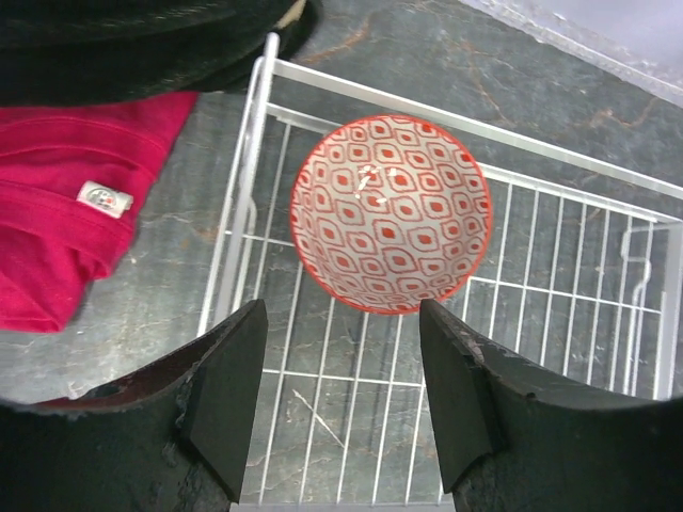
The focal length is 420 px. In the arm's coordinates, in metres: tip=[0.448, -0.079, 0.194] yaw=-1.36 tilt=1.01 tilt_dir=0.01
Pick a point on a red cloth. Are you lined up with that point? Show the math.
Red cloth: pixel (60, 244)
Going straight down, the gripper lands at: (273, 303)
Offset right in the image ≈ -0.135 m
Offset up in the image ≈ 0.038 m
Image right, in the arm's axes = (cos(yaw), sin(yaw)) = (cos(-1.36), sin(-1.36)) = (0.209, -0.978)
Image up, in the arm's axes = (-sin(yaw), cos(yaw)) = (0.978, 0.209)
Move = offset right × image right + offset up × image up = -0.135 × (0.209, -0.978) + 0.038 × (0.978, 0.209) = (0.009, 0.140) m
Goal = tip + move = (0.448, -0.079) + (0.009, 0.140) = (0.457, 0.061) m
Length of the move = √(0.009² + 0.140²) = 0.140 m
Lined up (within 0.02 m)? 0.140 ≥ 0.02, so no
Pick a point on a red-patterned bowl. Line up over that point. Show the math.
Red-patterned bowl: pixel (390, 210)
Going straight down, the gripper lands at: (273, 303)
Offset right in the image ≈ 0.064 m
Offset up in the image ≈ 0.059 m
Image right, in the arm's axes = (cos(yaw), sin(yaw)) = (cos(-1.36), sin(-1.36)) = (0.209, -0.978)
Image up, in the arm's axes = (-sin(yaw), cos(yaw)) = (0.978, 0.209)
Move = offset right × image right + offset up × image up = 0.064 × (0.209, -0.978) + 0.059 × (0.978, 0.209) = (0.071, -0.050) m
Goal = tip + move = (0.448, -0.079) + (0.071, -0.050) = (0.519, -0.129) m
Length of the move = √(0.071² + (-0.050)²) = 0.087 m
Lined up already (within 0.02 m)? 0.087 ≥ 0.02, so no
